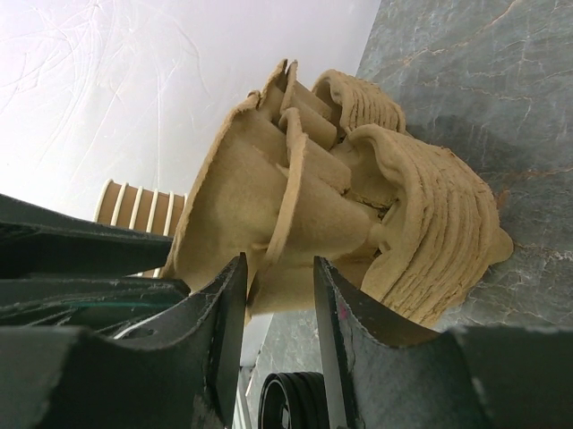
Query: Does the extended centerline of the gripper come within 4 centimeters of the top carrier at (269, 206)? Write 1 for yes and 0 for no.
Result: 1
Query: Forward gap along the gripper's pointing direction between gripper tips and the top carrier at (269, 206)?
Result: approx. 1.1 centimeters
